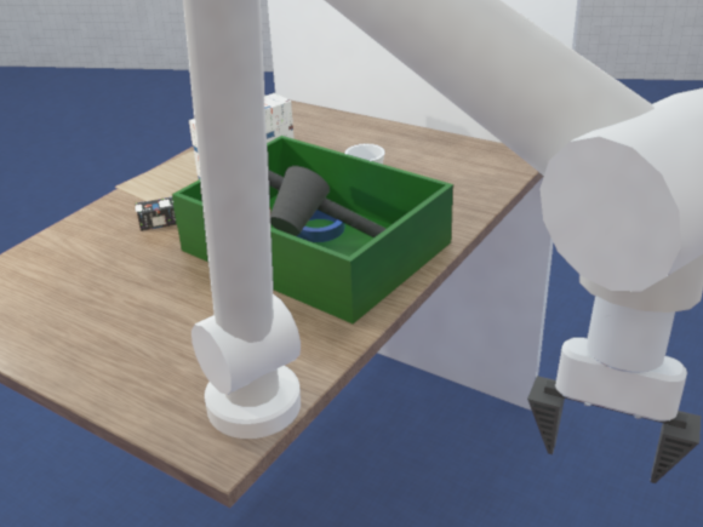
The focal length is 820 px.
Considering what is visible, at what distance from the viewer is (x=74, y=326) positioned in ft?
4.352

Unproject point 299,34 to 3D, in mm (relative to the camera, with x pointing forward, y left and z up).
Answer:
(2016, 128, 567)

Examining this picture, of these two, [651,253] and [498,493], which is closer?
[651,253]

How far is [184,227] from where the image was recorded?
1469mm

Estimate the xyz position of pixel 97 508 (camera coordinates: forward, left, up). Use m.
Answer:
(1.955, 0.614, -0.592)

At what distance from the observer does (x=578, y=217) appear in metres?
0.524

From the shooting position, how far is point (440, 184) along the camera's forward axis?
1444mm

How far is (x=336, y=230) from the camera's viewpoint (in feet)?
4.979

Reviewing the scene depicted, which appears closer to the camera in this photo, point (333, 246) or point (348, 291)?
point (348, 291)

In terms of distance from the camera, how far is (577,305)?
2.586 meters

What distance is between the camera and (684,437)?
57.3 cm

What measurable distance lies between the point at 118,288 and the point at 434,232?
1.844 ft

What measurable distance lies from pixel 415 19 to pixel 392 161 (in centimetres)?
121.9

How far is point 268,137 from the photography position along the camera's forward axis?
1.707m

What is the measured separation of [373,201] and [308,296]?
0.988 feet

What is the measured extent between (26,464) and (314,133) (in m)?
1.128

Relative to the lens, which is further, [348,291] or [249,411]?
[348,291]

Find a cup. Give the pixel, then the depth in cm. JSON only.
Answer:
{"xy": [297, 200], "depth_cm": 140.1}
